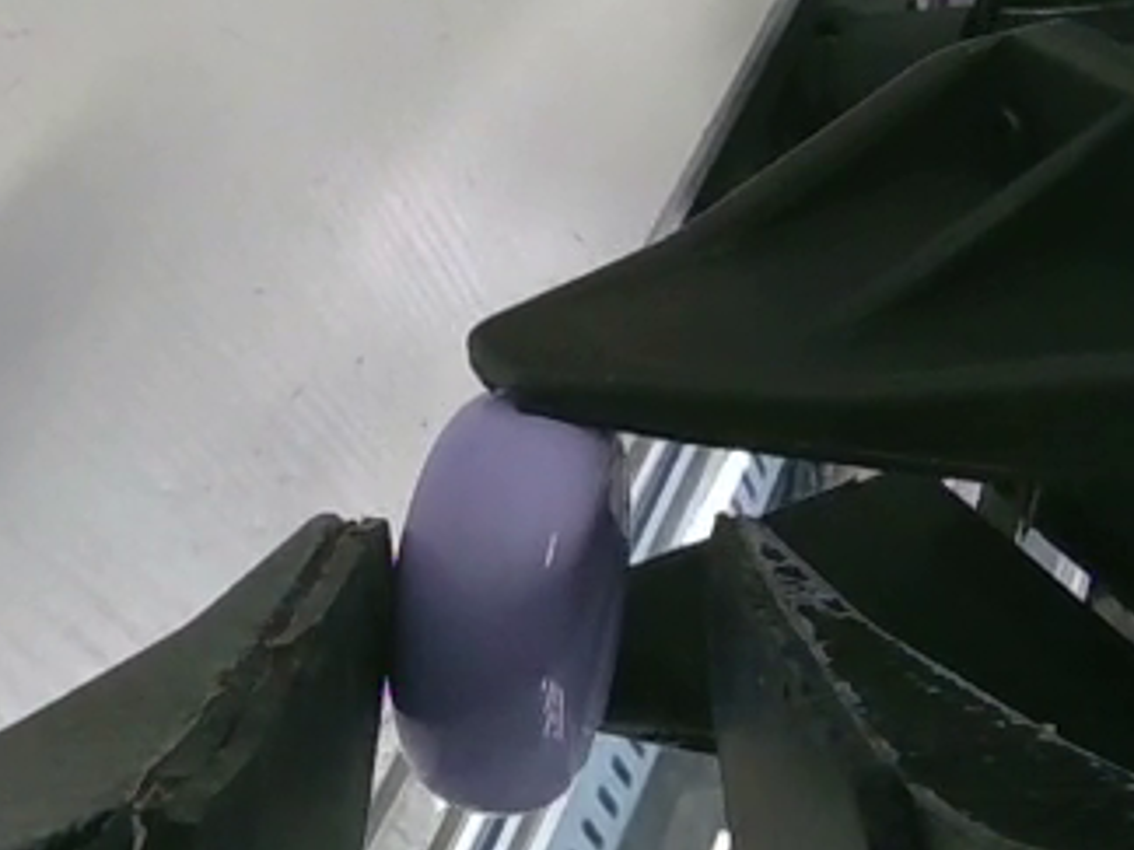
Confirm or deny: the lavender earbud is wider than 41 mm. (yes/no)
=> no
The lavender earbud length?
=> 43 mm
